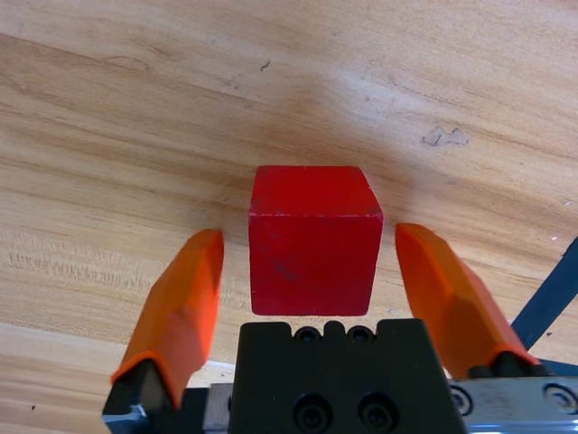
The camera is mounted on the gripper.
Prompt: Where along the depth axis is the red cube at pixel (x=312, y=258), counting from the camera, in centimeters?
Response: Looks like 11 cm.

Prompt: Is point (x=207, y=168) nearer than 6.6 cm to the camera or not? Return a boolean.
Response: false

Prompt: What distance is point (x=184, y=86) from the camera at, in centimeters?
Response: 12 cm, roughly.

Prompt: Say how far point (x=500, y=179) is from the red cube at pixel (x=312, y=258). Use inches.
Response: It comes to 3 in.

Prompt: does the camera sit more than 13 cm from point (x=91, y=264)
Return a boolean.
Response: true

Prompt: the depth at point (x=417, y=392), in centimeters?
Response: Looks like 6 cm.

